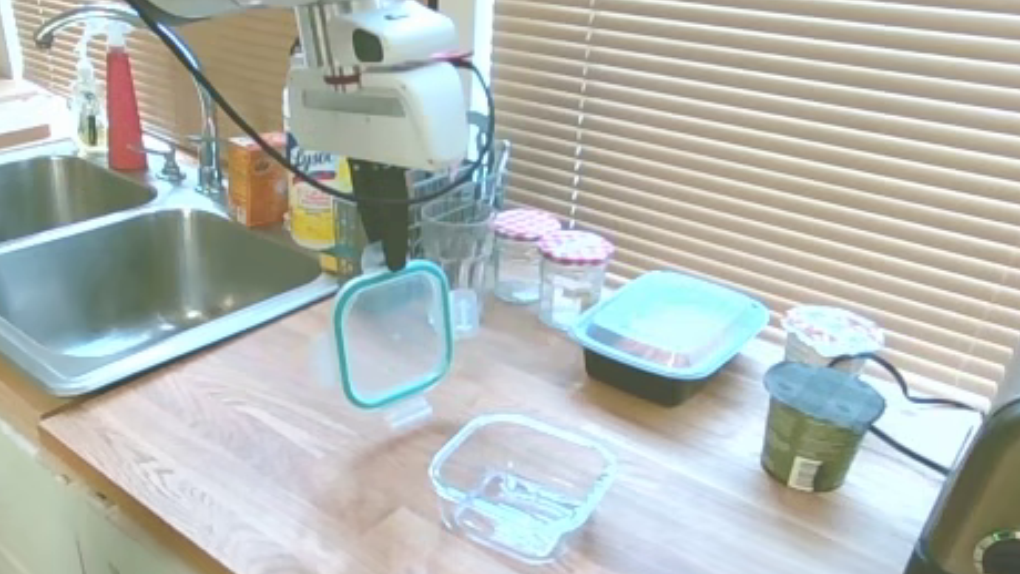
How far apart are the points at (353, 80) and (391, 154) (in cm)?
6.1
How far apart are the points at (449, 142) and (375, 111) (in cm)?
7.4
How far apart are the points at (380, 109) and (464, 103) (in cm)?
6.9
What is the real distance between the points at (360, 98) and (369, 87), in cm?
2.1
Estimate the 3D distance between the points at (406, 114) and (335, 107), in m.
0.093
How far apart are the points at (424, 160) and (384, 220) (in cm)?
9.6
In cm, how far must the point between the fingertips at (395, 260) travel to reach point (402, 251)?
1.3
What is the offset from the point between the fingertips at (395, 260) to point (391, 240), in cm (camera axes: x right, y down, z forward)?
-0.4, -1.4, -2.4
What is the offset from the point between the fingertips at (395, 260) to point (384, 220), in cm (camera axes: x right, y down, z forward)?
-1.0, -3.0, -3.1
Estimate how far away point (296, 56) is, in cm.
75.0
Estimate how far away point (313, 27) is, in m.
0.642
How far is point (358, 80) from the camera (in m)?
0.659
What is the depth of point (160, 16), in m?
0.621
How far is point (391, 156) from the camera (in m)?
0.673
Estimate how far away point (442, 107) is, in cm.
61.8
